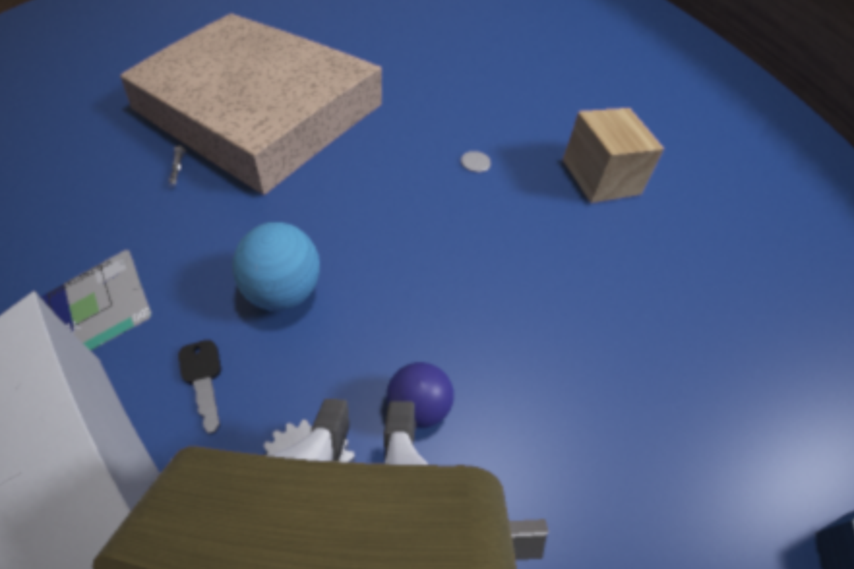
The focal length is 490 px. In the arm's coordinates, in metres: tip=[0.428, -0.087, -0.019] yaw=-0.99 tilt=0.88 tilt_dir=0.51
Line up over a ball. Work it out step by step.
Ball: at (423, 391)
Where the gripper would land if it went straight down: (373, 441)
Error right in the image: about 0.020 m
Error up in the image: about 0.014 m
Image right, in the arm's axes = (cos(yaw), sin(yaw)) = (cos(-0.99), sin(-0.99)) = (0.549, -0.836)
Image up, in the arm's axes = (-sin(yaw), cos(yaw)) = (0.836, 0.549)
Move = error right * image right + error up * image up = 0.020 * (0.549, -0.836) + 0.014 * (0.836, 0.549) = (0.023, -0.009) m
Target = tip + move = (0.428, -0.087) + (0.023, -0.009) = (0.451, -0.096) m
Length of the move = sqrt(0.023^2 + (-0.009)^2) = 0.025 m
Lined up already (within 0.02 m)? 0.025 >= 0.02, so no
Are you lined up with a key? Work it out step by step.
Key: at (202, 376)
Where the gripper would land if it went straight down: (373, 441)
Error right in the image: about -0.083 m
Error up in the image: about 0.023 m
Image right, in the arm's axes = (cos(yaw), sin(yaw)) = (cos(-0.99), sin(-0.99)) = (0.549, -0.836)
Image up, in the arm's axes = (-sin(yaw), cos(yaw)) = (0.836, 0.549)
Move = error right * image right + error up * image up = -0.083 * (0.549, -0.836) + 0.023 * (0.836, 0.549) = (-0.026, 0.082) m
Target = tip + move = (0.428, -0.087) + (-0.026, 0.082) = (0.402, -0.005) m
Length of the move = sqrt((-0.026)^2 + 0.082^2) = 0.086 m
Lined up (within 0.02 m)? 0.086 >= 0.02, so no
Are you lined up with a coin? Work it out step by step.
Coin: at (475, 161)
Where the gripper would land if it went straight down: (373, 441)
Error right in the image: about 0.052 m
Error up in the image: about 0.181 m
Image right, in the arm's axes = (cos(yaw), sin(yaw)) = (cos(-0.99), sin(-0.99)) = (0.549, -0.836)
Image up, in the arm's axes = (-sin(yaw), cos(yaw)) = (0.836, 0.549)
Move = error right * image right + error up * image up = 0.052 * (0.549, -0.836) + 0.181 * (0.836, 0.549) = (0.180, 0.056) m
Target = tip + move = (0.428, -0.087) + (0.180, 0.056) = (0.608, -0.031) m
Length of the move = sqrt(0.180^2 + 0.056^2) = 0.189 m
Lined up (within 0.02 m)? 0.189 >= 0.02, so no
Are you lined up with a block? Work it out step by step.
Block: at (610, 153)
Where the gripper would land if it went straight down: (373, 441)
Error right in the image: about 0.126 m
Error up in the image: about 0.153 m
Image right, in the arm's axes = (cos(yaw), sin(yaw)) = (cos(-0.99), sin(-0.99)) = (0.549, -0.836)
Image up, in the arm's axes = (-sin(yaw), cos(yaw)) = (0.836, 0.549)
Move = error right * image right + error up * image up = 0.126 * (0.549, -0.836) + 0.153 * (0.836, 0.549) = (0.197, -0.021) m
Target = tip + move = (0.428, -0.087) + (0.197, -0.021) = (0.625, -0.108) m
Length of the move = sqrt(0.197^2 + (-0.021)^2) = 0.198 m
Lined up (within 0.02 m)? 0.198 >= 0.02, so no
